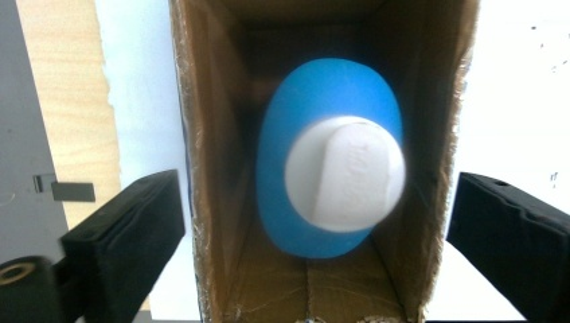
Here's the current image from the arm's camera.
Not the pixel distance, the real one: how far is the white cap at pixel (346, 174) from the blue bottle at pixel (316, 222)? 1.7 cm
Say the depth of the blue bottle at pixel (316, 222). 8.1 cm
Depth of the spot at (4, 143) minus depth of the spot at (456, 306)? 66.9 cm
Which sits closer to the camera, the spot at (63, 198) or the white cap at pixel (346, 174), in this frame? the white cap at pixel (346, 174)
